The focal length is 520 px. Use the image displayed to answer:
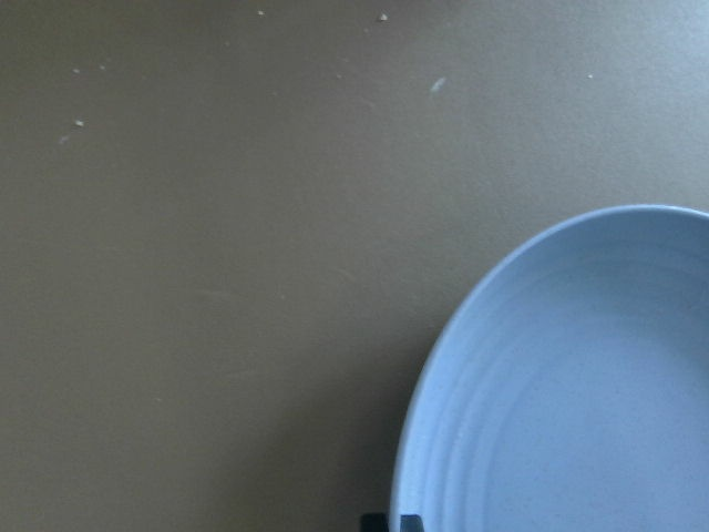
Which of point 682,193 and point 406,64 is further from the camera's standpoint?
point 682,193

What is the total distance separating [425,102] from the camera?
0.204m

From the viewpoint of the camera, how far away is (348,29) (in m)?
0.201

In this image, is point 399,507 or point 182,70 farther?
point 182,70

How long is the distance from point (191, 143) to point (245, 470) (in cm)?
11.1

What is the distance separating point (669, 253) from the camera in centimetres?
19.5

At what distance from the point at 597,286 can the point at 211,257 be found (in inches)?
5.65

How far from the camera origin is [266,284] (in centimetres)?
17.7

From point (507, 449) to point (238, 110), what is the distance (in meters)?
0.155

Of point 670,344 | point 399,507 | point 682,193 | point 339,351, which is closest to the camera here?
point 399,507

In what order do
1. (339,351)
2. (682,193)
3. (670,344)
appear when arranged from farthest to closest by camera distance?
1. (682,193)
2. (670,344)
3. (339,351)

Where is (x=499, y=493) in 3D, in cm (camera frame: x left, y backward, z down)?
(-5.0, -17.9, 7.8)

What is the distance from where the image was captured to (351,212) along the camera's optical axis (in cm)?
18.9

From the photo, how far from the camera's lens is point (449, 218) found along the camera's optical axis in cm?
19.8

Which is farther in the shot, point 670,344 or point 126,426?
point 670,344

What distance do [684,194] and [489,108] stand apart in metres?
0.099

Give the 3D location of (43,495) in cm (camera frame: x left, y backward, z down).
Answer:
(9.2, -15.1, 6.7)

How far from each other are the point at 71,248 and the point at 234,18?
101 mm

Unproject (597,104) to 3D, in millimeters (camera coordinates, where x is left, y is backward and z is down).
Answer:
(-106, -225, -72)

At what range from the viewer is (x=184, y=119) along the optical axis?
7.06 inches

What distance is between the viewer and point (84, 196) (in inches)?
6.58

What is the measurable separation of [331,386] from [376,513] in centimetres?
4.4

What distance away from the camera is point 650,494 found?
189mm
